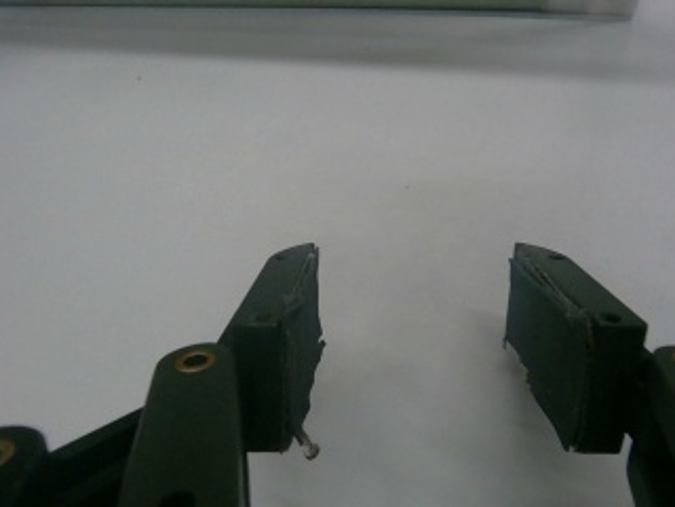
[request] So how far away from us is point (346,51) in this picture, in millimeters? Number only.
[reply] 205
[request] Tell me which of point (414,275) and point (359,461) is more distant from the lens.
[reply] point (414,275)
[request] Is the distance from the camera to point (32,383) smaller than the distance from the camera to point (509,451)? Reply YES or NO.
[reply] NO.
